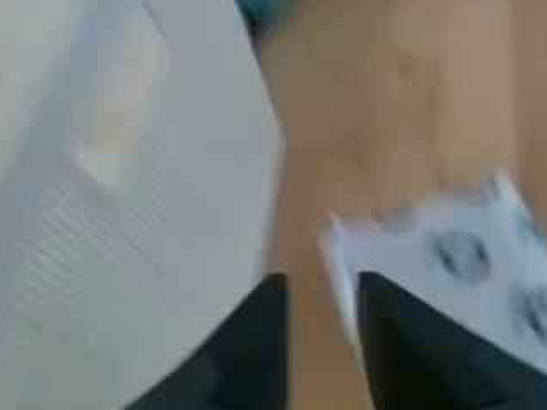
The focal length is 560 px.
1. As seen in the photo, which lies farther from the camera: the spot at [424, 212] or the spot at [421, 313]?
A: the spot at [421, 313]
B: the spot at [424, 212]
B
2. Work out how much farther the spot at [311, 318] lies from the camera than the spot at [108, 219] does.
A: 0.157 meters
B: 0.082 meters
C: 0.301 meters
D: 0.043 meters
A
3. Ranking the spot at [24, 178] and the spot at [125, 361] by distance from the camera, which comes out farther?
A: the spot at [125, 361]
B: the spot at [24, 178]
A
